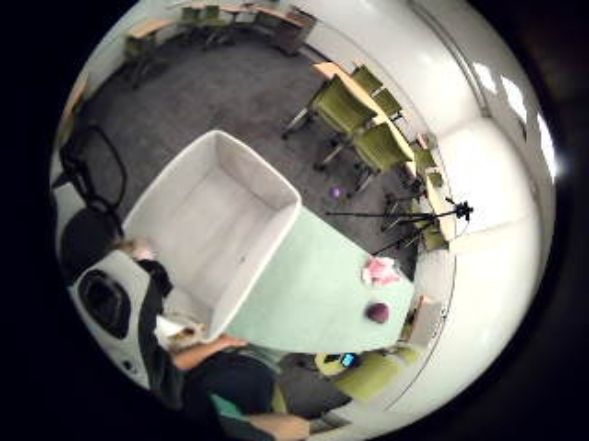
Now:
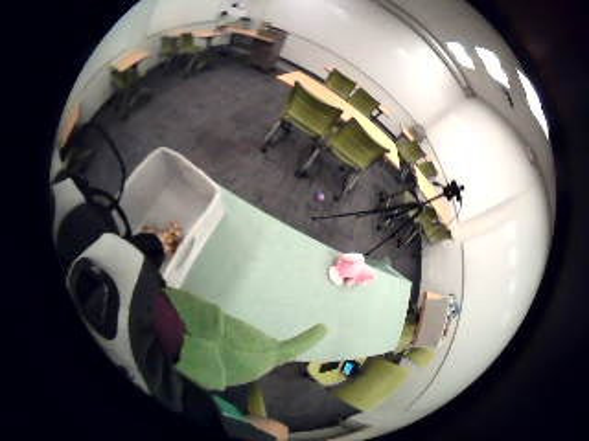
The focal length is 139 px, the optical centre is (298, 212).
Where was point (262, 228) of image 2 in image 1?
[298, 232]
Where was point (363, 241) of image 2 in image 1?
[370, 241]
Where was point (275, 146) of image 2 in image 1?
[295, 134]
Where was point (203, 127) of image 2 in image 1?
[221, 105]
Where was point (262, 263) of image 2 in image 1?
[295, 269]
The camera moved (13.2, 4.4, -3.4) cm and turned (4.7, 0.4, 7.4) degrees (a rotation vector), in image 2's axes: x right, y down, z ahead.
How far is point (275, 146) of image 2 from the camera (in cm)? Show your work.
Same point in image 1: (295, 134)
Lens distortion: too large to triangulate
Estimated depth: about 166.2 cm
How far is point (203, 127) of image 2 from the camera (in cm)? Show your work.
Same point in image 1: (221, 105)
Lens distortion: too large to triangulate
Estimated depth: about 132.8 cm
